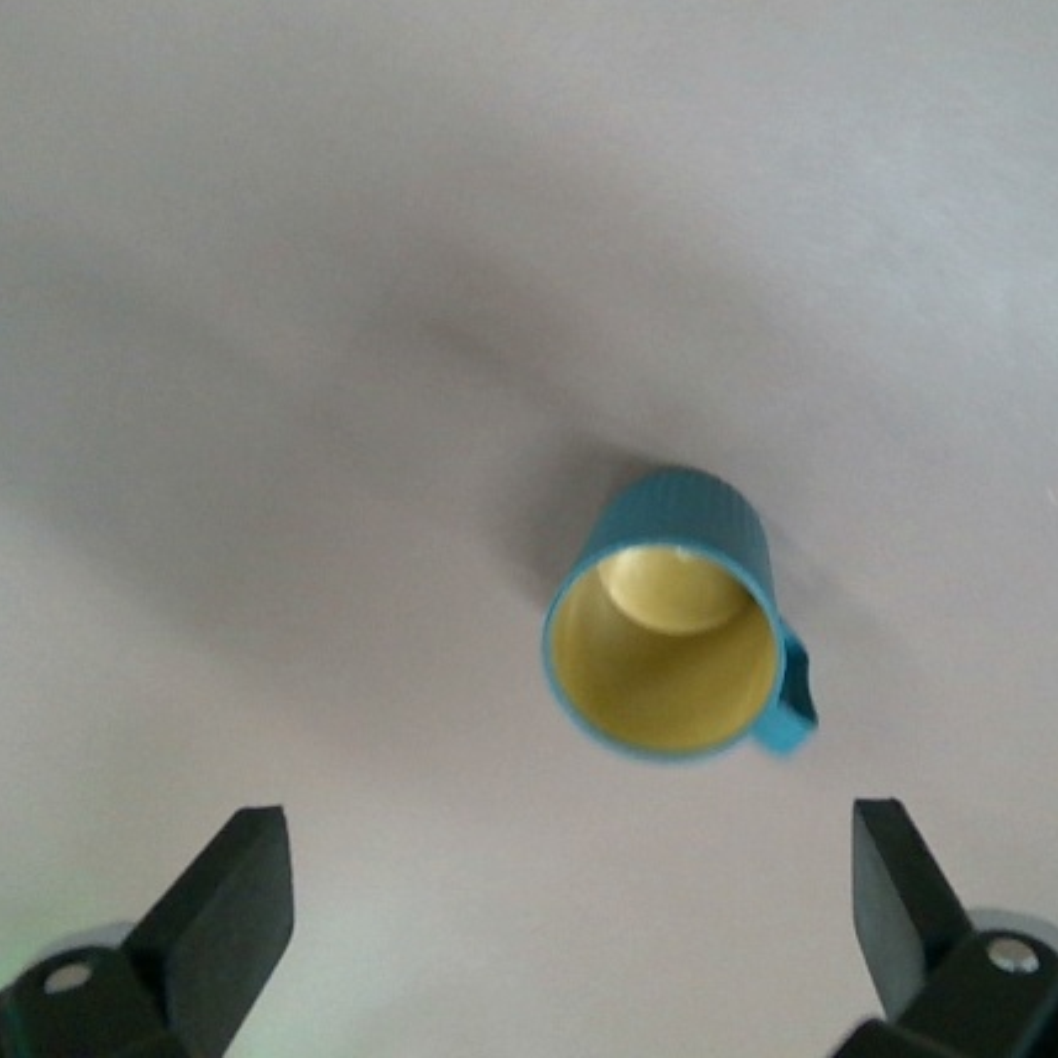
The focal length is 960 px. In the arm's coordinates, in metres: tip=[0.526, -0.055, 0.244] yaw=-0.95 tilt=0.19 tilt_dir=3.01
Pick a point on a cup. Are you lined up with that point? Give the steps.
Cup: at (674, 612)
Where the gripper would land: (662, 522)
Error right in the picture ≈ -0.001 m
Error up in the picture ≈ -0.061 m
Picture right, in the arm's axes = (cos(yaw), sin(yaw)) = (cos(-0.95), sin(-0.95)) = (0.582, -0.813)
Picture up, in the arm's axes = (-sin(yaw), cos(yaw)) = (0.813, 0.582)
Move = error right × picture right + error up × picture up = -0.001 × (0.582, -0.813) + (-0.061) × (0.813, 0.582) = (-0.050, -0.035) m
Target = tip + move = (0.526, -0.055) + (-0.050, -0.035) = (0.476, -0.090) m
Length of the move = √((-0.050)² + (-0.035)²) = 0.061 m
Lined up (within 0.02 m)? 0.061 ≥ 0.02, so no
